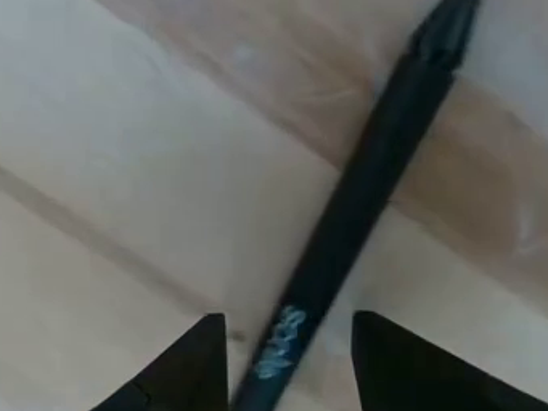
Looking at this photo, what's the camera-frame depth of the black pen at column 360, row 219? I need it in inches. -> about 4.0in
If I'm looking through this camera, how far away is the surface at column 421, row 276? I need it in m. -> about 0.108m
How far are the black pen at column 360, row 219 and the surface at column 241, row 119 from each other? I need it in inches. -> about 1.2in
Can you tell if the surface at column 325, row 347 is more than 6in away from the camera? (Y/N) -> N
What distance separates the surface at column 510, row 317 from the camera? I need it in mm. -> about 109mm
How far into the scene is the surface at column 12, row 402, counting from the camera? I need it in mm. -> about 137mm
